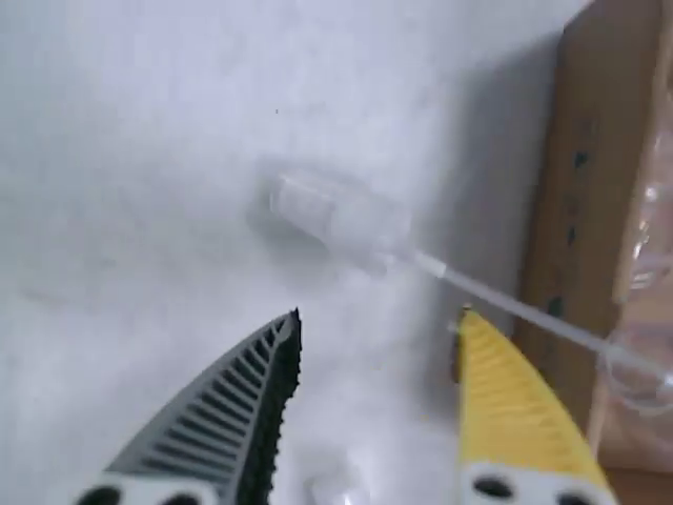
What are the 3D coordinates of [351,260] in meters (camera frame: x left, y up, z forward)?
(-0.005, -0.003, 0.164)

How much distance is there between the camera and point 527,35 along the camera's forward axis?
163 millimetres

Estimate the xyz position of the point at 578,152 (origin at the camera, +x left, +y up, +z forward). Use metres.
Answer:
(-0.072, 0.030, 0.143)

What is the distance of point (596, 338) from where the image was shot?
0.13 meters

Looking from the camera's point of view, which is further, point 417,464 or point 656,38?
point 417,464

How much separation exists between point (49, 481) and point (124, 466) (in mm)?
121

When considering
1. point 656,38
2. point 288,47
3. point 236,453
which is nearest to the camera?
point 236,453

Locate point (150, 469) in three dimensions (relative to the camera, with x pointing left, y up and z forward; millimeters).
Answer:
(31, -36, 78)

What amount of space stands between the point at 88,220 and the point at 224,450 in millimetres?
113

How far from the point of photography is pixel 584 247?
0.14 m

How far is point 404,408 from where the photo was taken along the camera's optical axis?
6.66 inches

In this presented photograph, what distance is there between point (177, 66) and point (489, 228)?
121 mm

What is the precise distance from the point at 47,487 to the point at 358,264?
0.14 meters

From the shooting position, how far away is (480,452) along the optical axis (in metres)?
0.08

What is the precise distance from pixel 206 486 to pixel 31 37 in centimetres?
16.4

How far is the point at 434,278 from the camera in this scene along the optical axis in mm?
167

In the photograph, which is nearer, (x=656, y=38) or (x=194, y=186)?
(x=656, y=38)

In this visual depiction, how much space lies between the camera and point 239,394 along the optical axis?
0.10 meters

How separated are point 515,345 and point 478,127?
7.7cm

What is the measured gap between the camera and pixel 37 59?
0.16 metres

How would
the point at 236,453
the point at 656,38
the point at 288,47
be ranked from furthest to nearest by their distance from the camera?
the point at 288,47 > the point at 656,38 > the point at 236,453

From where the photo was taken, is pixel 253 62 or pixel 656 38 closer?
pixel 656 38

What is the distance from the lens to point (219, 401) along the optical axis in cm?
9.5
